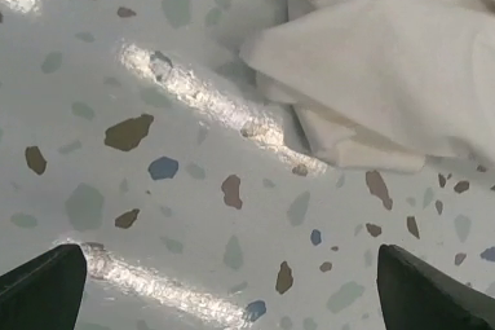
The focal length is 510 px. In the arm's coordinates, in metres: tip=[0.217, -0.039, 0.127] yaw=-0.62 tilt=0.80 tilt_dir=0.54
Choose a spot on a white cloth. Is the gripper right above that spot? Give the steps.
White cloth: pixel (485, 23)
Spot straight below the gripper: (149, 190)
Gap right in the picture ≈ 0.182 m
Gap up in the picture ≈ 0.091 m
Picture right, in the arm's axes = (cos(yaw), sin(yaw)) = (cos(-0.62), sin(-0.62)) = (0.814, -0.581)
Picture up, in the arm's axes = (-sin(yaw), cos(yaw)) = (0.581, 0.814)
Move = gap right × picture right + gap up × picture up = 0.182 × (0.814, -0.581) + 0.091 × (0.581, 0.814) = (0.201, -0.032) m
Target = tip + move = (0.217, -0.039) + (0.201, -0.032) = (0.418, -0.071) m
Distance to move = √(0.201² + (-0.032)²) = 0.204 m
Lined up (within 0.02 m)? 0.204 ≥ 0.02, so no
